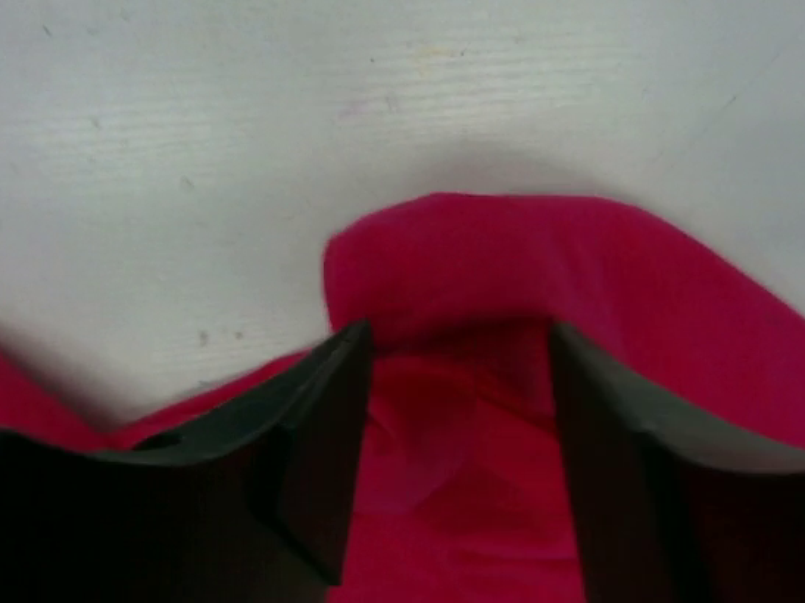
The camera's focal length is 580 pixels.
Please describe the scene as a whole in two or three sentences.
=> A crimson cloth lies in loose folds on a pale surface that bears faint lines and small marks. Two dark, blurred gripper fingers extend into the view from the bottom, over the cloth.
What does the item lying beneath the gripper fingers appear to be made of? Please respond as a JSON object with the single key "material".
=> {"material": "fabric"}
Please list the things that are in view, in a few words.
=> Crimson cloth, pale marked surface, two dark gripper fingers.
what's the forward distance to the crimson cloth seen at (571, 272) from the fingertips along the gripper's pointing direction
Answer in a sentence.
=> Along where the gripper points, the separation between its tips and the crimson cloth seen at (571, 272) is 0.050 meters.
